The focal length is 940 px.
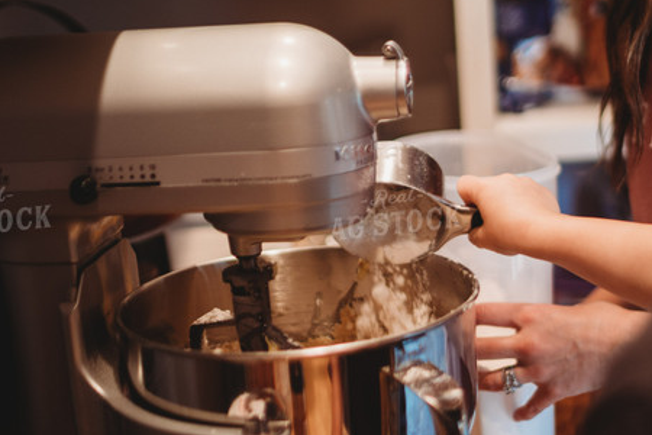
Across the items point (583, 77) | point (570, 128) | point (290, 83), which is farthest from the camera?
point (583, 77)

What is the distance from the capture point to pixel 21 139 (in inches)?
25.2

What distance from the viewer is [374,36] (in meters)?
1.60

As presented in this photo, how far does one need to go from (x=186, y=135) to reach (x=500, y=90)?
0.97 meters

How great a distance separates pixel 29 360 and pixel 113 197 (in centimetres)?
15

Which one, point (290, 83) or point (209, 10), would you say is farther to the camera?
point (209, 10)

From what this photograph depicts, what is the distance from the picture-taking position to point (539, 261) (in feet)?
3.32

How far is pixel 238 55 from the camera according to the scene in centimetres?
61

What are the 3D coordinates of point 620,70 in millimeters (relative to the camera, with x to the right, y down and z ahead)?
(343, -172, 1063)

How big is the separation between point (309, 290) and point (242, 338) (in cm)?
14

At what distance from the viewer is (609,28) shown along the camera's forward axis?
111cm

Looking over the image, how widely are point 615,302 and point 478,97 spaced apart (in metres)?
0.31

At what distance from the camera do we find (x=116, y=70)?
632 mm

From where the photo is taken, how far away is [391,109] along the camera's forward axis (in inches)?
25.4

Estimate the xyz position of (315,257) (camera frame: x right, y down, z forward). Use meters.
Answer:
(-0.01, 0.04, 0.85)

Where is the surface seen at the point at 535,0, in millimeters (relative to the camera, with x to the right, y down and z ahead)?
(353, -367, 1557)

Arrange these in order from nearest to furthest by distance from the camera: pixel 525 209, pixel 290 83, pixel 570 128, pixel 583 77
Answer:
pixel 290 83, pixel 525 209, pixel 570 128, pixel 583 77

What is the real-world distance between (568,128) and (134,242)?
0.58 m

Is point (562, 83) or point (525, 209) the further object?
point (562, 83)

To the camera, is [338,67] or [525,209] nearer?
[338,67]

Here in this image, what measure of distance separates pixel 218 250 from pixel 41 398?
0.51 m

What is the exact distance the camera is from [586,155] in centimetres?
126

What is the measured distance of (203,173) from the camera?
2.03 ft
